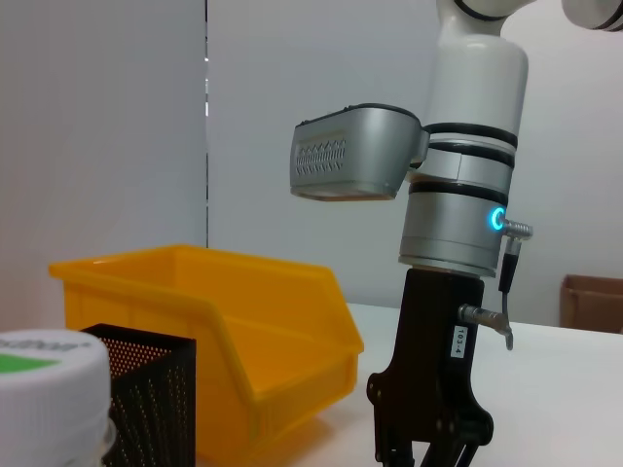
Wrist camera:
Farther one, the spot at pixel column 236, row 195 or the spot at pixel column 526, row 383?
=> spot at pixel column 236, row 195
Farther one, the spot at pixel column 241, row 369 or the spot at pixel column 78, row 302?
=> spot at pixel column 78, row 302
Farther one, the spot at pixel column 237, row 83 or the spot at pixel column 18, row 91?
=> spot at pixel column 237, row 83
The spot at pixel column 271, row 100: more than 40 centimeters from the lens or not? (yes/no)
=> Yes
